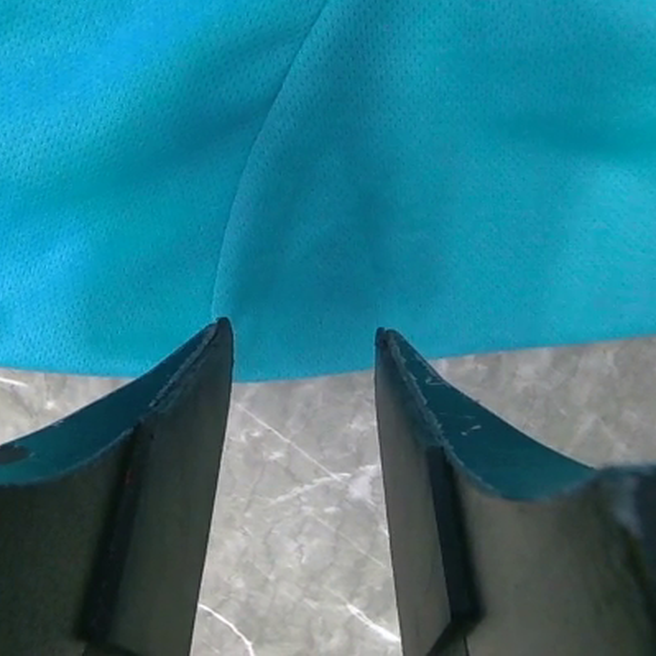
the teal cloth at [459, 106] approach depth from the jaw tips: 4.0 cm.
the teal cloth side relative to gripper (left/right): Right.
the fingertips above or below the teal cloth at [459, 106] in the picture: Below.
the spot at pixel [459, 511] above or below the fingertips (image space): Below.
